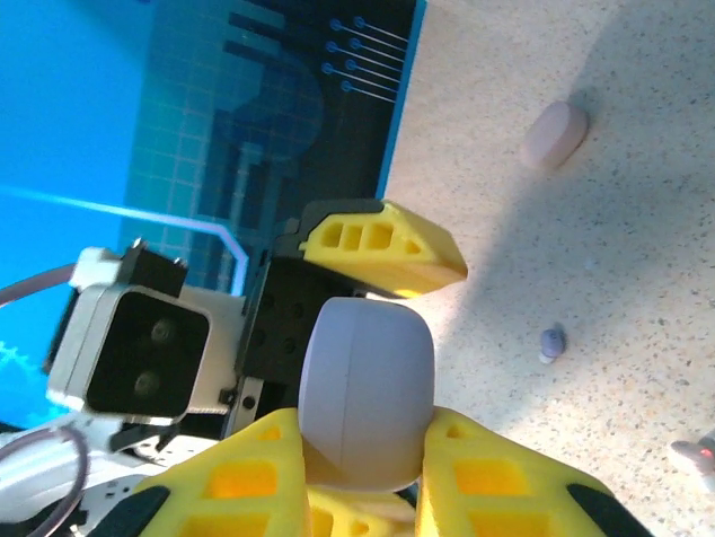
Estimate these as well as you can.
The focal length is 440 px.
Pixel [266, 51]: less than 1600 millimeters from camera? yep
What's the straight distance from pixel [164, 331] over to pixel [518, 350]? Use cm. ~32.4 centimeters
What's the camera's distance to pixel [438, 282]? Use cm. ~16.4 centimeters
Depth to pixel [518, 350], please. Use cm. ~39.3 centimeters
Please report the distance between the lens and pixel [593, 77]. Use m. ~0.364 meters
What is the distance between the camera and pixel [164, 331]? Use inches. ~6.0 inches
